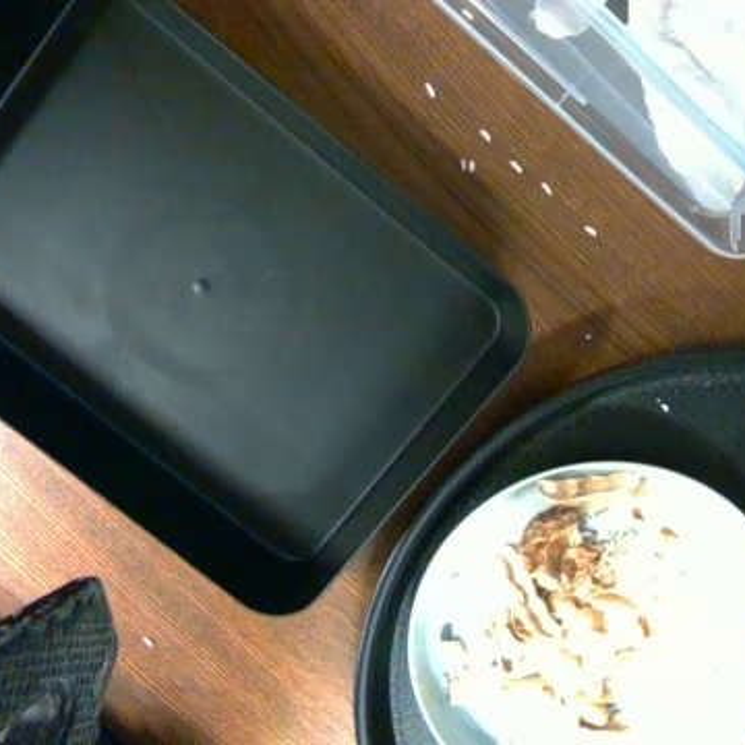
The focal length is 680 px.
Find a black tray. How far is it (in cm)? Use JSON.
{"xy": [100, 226], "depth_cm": 32.2}
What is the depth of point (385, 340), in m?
0.328
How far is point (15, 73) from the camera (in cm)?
31.1
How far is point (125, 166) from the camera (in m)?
0.318
